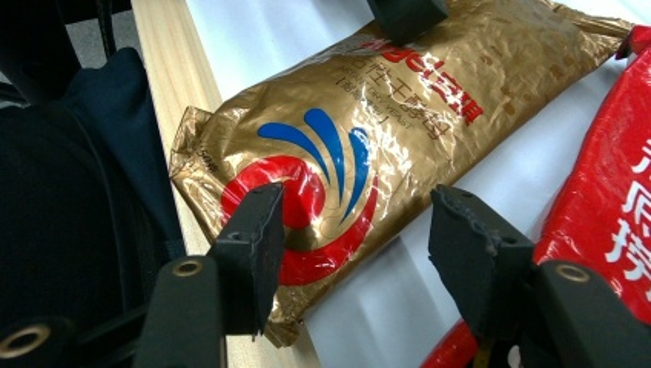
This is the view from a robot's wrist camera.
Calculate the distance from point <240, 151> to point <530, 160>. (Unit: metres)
About 0.117 m.
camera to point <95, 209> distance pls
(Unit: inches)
It's about 6.5 in away.
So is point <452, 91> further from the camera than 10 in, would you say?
No
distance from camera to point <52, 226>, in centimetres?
Somewhere near 15.0 cm.
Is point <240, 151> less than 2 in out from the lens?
No
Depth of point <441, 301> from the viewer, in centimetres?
It's about 11.5 cm away.
